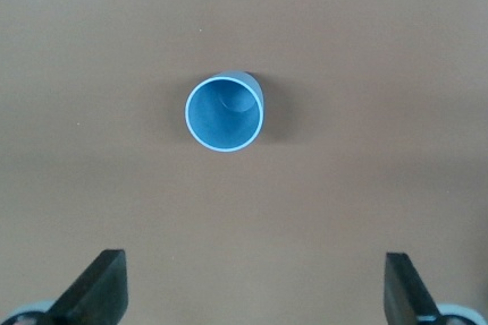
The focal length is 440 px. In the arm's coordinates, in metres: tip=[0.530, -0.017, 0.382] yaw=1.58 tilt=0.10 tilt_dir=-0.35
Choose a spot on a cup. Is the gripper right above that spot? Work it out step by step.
Cup: pixel (224, 108)
Where the gripper would land: (287, 87)
Gap right in the image ≈ -0.077 m
Gap up in the image ≈ -0.023 m
Image right, in the arm's axes = (cos(yaw), sin(yaw)) = (cos(1.58), sin(1.58)) = (-0.009, 1.000)
Image up, in the arm's axes = (-sin(yaw), cos(yaw)) = (-1.000, -0.009)
Move = gap right · image right + gap up · image up = -0.077 · (-0.009, 1.000) + (-0.023) · (-1.000, -0.009) = (0.024, -0.077) m
Goal = tip + move = (0.530, -0.017) + (0.024, -0.077) = (0.554, -0.094) m
Length of the move = √(0.024² + (-0.077)²) = 0.081 m
Lined up (within 0.02 m)? 0.081 ≥ 0.02, so no
